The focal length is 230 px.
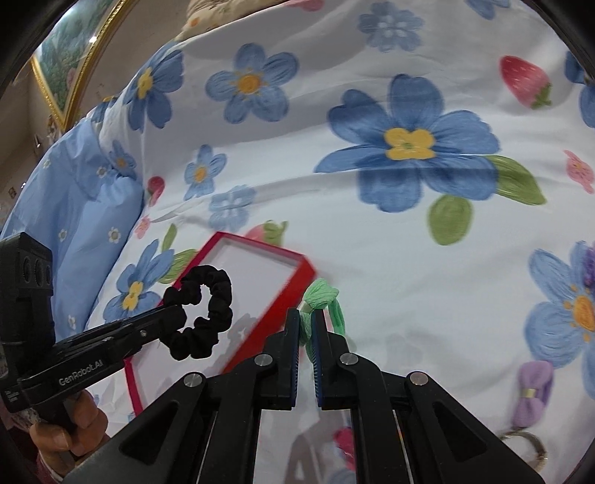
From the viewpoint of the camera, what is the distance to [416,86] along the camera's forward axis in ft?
0.859

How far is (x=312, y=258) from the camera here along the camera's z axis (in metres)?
0.253

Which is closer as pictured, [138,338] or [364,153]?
[138,338]

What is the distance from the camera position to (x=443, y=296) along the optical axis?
16.4 centimetres

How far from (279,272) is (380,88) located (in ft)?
1.090

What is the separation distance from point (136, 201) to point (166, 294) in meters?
0.653

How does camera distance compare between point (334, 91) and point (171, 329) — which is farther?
point (334, 91)

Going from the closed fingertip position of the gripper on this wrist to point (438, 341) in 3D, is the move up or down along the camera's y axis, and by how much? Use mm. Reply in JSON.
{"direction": "down", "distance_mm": 29}

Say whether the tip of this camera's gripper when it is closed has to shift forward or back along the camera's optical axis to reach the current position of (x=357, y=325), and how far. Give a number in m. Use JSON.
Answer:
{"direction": "forward", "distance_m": 0.058}

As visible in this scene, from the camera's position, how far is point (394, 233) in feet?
0.729

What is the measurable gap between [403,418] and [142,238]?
0.677 m

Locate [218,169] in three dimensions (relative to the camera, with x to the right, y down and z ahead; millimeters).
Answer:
(-180, -183, 444)

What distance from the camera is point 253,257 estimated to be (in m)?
0.309

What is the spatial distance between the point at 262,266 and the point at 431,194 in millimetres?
225

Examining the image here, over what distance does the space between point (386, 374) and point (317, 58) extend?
43.3 centimetres

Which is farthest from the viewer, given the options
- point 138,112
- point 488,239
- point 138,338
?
point 138,112

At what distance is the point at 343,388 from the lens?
6.9 centimetres

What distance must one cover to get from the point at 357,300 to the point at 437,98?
0.345 meters

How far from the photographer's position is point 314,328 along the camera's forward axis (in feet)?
0.350

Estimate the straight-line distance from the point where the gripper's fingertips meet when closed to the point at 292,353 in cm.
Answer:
4.5

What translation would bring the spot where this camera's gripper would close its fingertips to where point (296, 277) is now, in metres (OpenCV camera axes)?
(-0.006, -0.016, 0.089)

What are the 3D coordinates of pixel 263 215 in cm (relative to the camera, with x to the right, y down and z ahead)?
(-6.0, -6.3, 34.7)

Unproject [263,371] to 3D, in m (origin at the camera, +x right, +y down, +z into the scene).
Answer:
(-0.014, 0.042, 0.074)

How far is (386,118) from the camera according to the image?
30.7 centimetres

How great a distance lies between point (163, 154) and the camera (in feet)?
1.602

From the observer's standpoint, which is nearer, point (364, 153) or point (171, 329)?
point (171, 329)

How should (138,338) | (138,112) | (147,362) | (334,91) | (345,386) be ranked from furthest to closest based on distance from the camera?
(138,112), (334,91), (147,362), (138,338), (345,386)
